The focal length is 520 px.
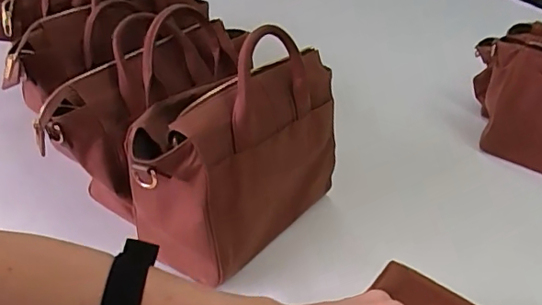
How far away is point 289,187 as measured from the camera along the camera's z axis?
616 mm

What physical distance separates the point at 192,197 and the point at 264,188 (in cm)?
8.2

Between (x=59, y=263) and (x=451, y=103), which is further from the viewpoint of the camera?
(x=451, y=103)

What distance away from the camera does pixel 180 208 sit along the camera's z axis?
534mm

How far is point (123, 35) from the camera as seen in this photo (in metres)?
0.641

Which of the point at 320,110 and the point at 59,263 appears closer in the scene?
the point at 59,263

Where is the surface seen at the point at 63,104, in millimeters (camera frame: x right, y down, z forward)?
(-234, -55, 593)

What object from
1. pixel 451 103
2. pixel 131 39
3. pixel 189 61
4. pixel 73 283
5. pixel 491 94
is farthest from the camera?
pixel 451 103

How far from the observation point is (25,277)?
290 mm

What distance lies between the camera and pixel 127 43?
65.2 cm

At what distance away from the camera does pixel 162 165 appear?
494 mm

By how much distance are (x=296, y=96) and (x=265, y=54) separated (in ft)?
0.188

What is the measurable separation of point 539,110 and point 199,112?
60.3 cm

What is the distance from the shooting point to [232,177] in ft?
1.703

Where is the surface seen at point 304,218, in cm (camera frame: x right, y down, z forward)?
(4.6, 9.1, 72.7)

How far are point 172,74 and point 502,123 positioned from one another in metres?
0.555

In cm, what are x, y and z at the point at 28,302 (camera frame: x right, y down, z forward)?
(-13.5, 8.3, 29.2)

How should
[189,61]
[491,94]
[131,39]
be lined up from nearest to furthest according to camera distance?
[131,39] → [189,61] → [491,94]

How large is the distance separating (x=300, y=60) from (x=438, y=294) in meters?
0.308

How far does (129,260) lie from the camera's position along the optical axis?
0.327 meters

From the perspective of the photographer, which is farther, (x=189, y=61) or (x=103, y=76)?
(x=189, y=61)

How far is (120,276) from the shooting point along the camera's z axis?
0.319m

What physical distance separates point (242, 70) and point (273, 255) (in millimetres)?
302
